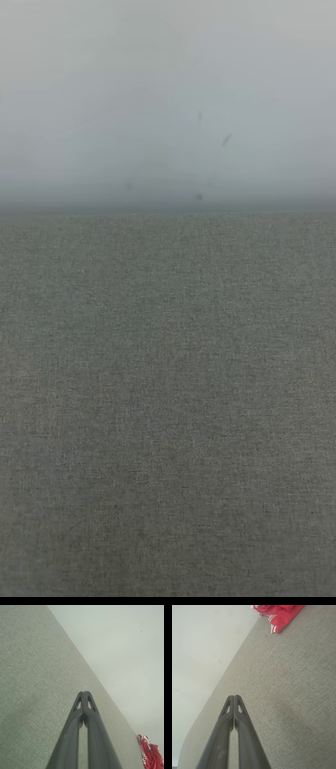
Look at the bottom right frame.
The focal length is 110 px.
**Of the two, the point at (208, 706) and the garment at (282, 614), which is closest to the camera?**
garment at (282, 614)

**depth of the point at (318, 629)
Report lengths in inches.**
7.1

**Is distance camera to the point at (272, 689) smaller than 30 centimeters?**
yes

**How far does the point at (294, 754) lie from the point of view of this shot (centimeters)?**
13.2

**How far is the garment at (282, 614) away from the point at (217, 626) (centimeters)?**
36.7

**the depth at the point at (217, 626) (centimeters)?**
49.6

